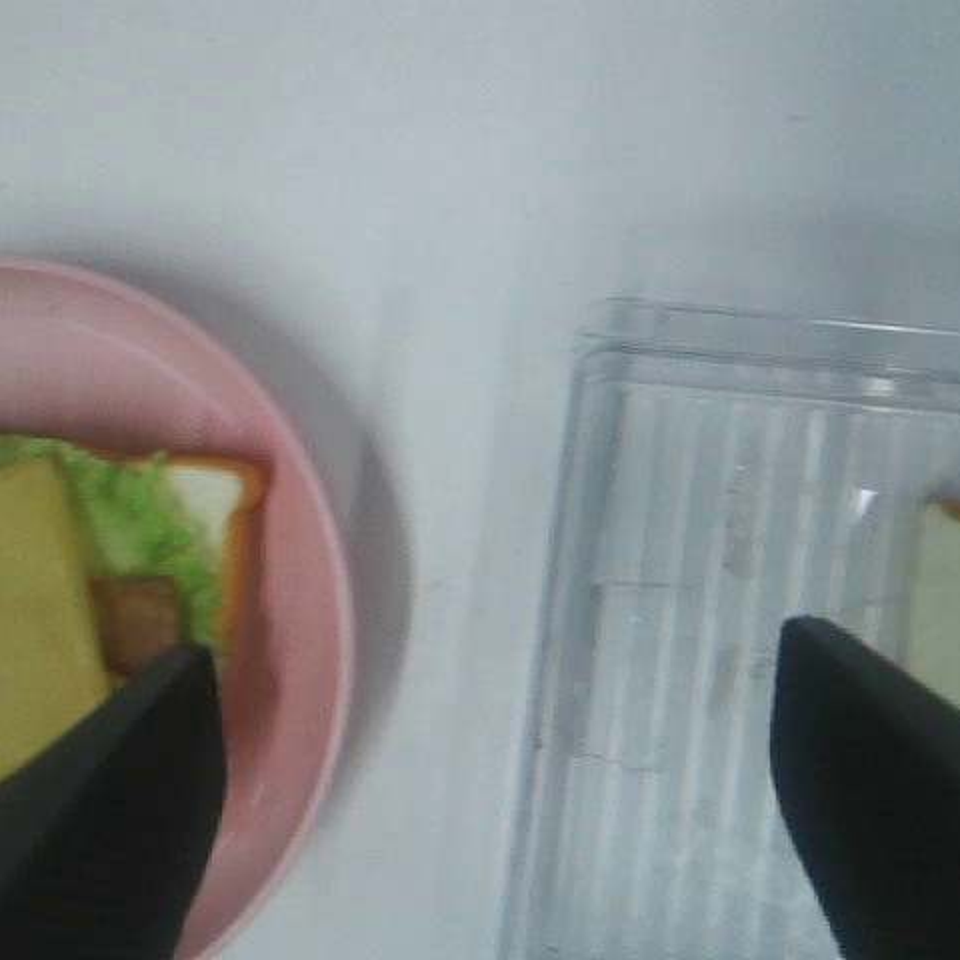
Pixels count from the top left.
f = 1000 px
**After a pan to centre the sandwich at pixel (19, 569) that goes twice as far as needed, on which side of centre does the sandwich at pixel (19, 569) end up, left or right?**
Right.

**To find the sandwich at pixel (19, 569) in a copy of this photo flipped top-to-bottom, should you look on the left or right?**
Left.

